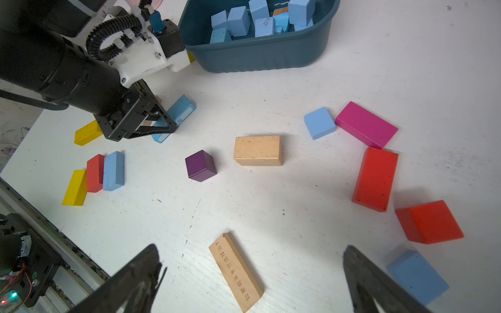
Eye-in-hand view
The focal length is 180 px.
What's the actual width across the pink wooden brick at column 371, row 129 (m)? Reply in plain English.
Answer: The width of the pink wooden brick at column 371, row 129 is 0.032 metres.
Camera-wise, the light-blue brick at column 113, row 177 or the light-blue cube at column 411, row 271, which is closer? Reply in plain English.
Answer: Between the light-blue brick at column 113, row 177 and the light-blue cube at column 411, row 271, the one closer to the camera is the light-blue cube.
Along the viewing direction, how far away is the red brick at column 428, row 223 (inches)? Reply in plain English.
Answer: The red brick at column 428, row 223 sits 6.1 inches from the camera.
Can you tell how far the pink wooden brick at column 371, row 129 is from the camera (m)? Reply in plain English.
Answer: Along the camera's viewing axis, the pink wooden brick at column 371, row 129 is 0.204 metres out.
